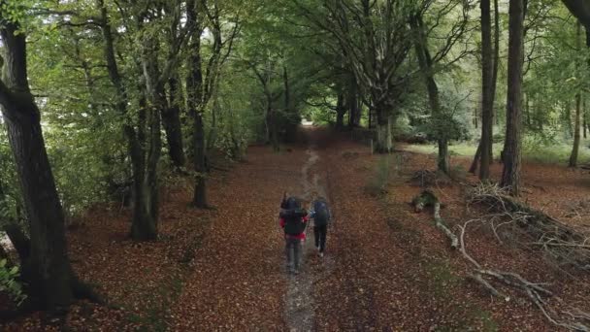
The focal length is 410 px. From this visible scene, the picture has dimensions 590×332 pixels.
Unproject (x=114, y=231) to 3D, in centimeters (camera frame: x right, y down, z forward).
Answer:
(-518, 188, 1171)

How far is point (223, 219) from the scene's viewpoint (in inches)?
577

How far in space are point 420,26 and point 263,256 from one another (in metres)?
14.4

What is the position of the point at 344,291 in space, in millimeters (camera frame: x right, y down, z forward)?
(1128, 2837, 9234)

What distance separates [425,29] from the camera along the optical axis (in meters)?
20.0

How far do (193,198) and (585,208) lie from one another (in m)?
13.6

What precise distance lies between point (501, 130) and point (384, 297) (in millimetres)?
28190

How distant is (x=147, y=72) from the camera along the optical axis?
10016 millimetres

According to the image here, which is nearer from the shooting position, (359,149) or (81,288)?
(81,288)

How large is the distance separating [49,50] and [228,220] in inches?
301

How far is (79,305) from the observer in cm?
704

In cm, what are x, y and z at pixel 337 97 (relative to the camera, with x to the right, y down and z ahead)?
(444, -720, 4306)

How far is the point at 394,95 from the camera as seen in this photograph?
24.0 m

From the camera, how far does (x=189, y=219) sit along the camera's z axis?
14094mm

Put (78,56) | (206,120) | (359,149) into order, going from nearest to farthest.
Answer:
(78,56) < (206,120) < (359,149)

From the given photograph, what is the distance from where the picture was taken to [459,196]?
51.0 ft

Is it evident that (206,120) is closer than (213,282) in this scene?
No

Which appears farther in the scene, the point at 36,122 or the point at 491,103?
the point at 491,103

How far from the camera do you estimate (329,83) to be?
34188 mm

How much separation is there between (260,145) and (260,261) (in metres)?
27.4

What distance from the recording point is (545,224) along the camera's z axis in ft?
33.0

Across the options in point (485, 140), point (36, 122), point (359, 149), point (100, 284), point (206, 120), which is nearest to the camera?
point (36, 122)

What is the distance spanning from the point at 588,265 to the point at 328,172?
55.2ft
